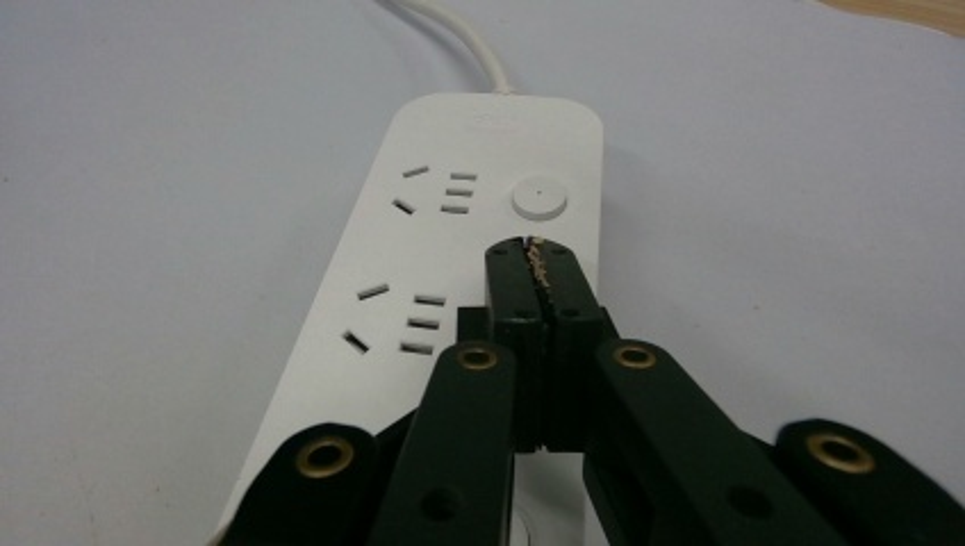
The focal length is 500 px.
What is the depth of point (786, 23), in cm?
24.9
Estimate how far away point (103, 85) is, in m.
0.256
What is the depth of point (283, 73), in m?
0.250
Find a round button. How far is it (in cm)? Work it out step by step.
Position in the image: (540, 199)
Edges: (513, 197), (565, 197)
Size in the image = 565 - 513 = 52 px
Physical size ≈ 1.4 cm
Depth = focal length × physical size / size in the image = 500 × 1.4 / 52 = 13.5 cm
